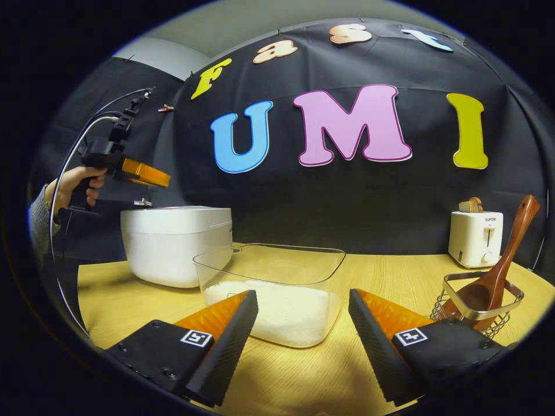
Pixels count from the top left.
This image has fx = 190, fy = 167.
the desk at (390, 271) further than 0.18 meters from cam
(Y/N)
Y

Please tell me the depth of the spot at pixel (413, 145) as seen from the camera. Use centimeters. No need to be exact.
~41 centimeters

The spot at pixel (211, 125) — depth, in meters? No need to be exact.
~0.73 meters

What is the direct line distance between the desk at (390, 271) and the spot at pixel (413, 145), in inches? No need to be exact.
~16 inches

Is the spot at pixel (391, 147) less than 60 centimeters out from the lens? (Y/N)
Y

